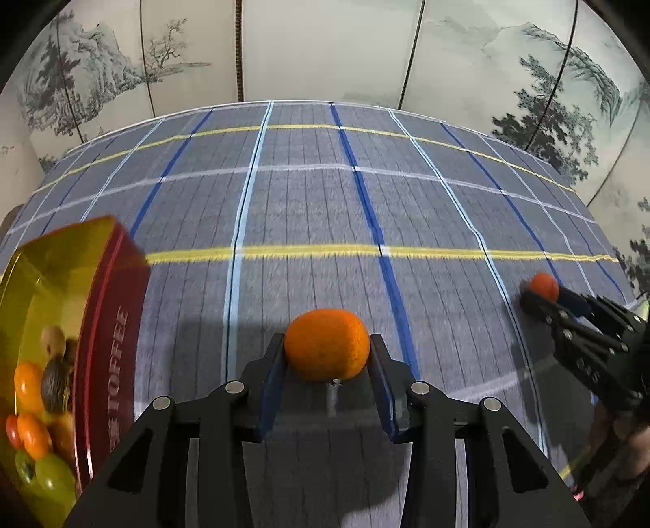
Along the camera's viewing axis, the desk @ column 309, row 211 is 19.2 centimetres out.
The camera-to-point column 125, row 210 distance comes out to 18.1 centimetres.
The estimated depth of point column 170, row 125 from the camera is 29.3 centimetres.
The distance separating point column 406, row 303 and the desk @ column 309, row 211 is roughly 10.1 centimetres.
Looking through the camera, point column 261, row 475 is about 9.1 centimetres away.
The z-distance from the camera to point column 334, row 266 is 16.4 centimetres.
